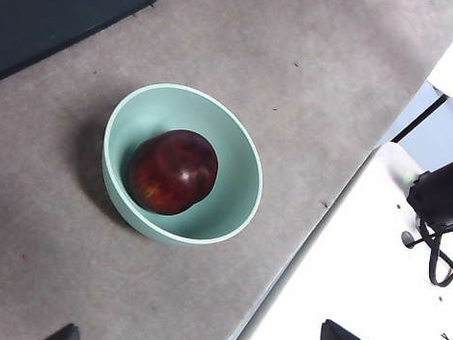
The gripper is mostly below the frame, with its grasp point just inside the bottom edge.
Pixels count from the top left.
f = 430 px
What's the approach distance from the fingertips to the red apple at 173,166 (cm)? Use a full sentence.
For the fingertips to be even with the red apple at 173,166, the arm must advance 18.2cm.

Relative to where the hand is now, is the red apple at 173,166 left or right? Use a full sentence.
To bring the tool in line with the red apple at 173,166, nudge it left.

